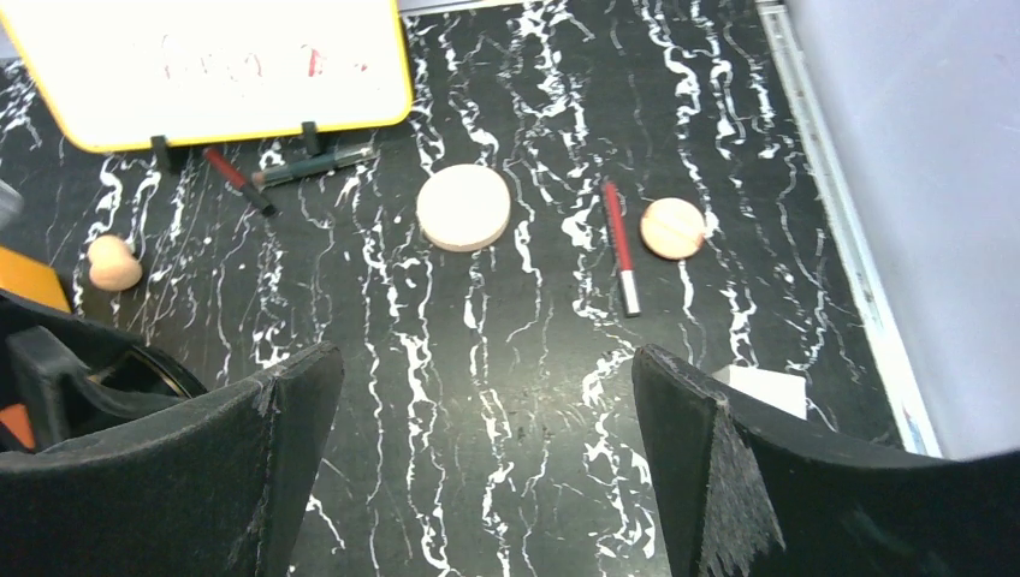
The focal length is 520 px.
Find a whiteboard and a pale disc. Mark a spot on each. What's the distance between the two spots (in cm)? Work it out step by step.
Whiteboard: pixel (189, 71), depth ≈ 48.1 cm
Pale disc: pixel (466, 192), depth ≈ 49.7 cm
Difference in the image plane ≈ 28.0 cm
Depth difference = 49.7 − 48.1 = 1.6 cm
Distance = √(difference in the image plane² + depth difference²) = √(28.0² + 1.6²) = 28.0 cm
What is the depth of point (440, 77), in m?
0.559
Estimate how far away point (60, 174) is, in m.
0.541
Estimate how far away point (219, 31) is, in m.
0.464
